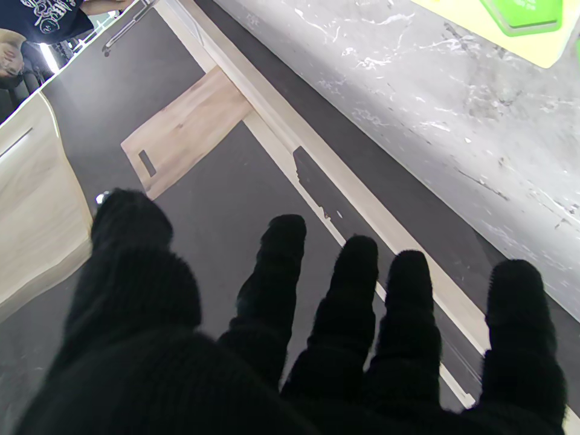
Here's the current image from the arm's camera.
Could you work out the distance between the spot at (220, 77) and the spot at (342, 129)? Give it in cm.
34.9 centimeters
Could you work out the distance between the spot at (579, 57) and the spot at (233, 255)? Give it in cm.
52.6 centimeters
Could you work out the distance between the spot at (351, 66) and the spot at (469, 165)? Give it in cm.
17.0 centimeters
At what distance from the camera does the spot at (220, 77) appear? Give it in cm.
76.4 centimeters
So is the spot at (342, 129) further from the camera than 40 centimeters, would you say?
yes
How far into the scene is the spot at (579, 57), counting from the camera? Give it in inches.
6.2 inches
